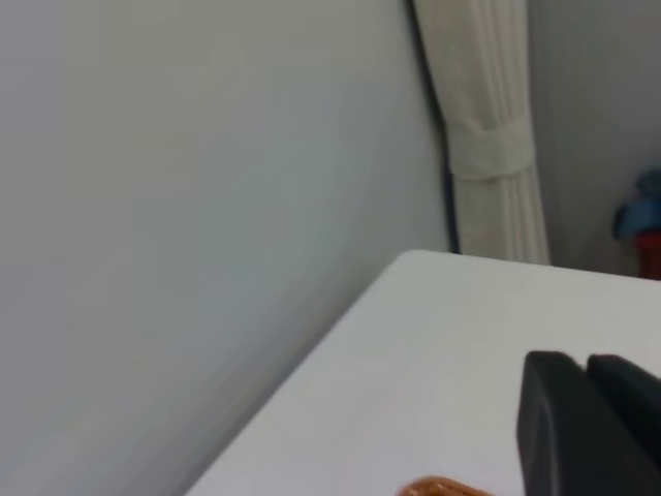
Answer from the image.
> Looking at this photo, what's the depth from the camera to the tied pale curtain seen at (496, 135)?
about 1.150 metres
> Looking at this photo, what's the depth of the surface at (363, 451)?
about 0.720 metres
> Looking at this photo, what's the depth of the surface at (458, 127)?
about 1.171 metres
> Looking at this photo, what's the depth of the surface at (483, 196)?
about 1.254 metres
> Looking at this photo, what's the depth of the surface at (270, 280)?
about 0.847 metres
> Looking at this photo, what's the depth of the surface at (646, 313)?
about 0.797 metres
